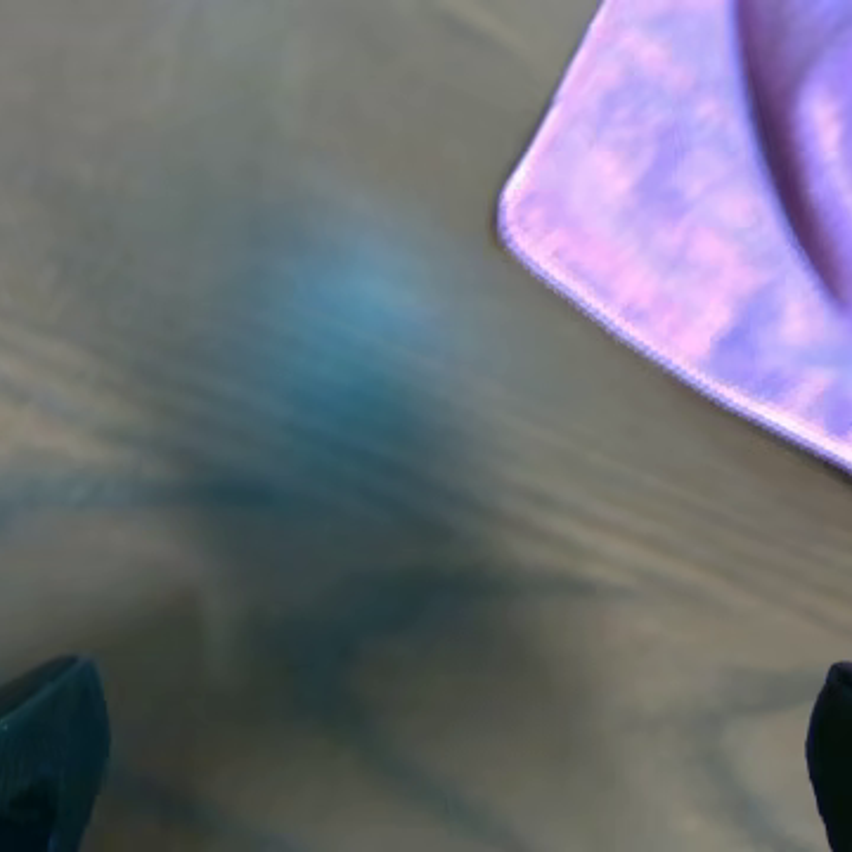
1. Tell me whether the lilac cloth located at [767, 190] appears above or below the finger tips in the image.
above
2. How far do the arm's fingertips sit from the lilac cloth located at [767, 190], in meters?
0.279 m
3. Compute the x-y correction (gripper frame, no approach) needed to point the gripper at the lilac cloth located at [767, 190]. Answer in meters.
right by 0.128 m, then up by 0.023 m
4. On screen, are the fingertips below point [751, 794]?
no
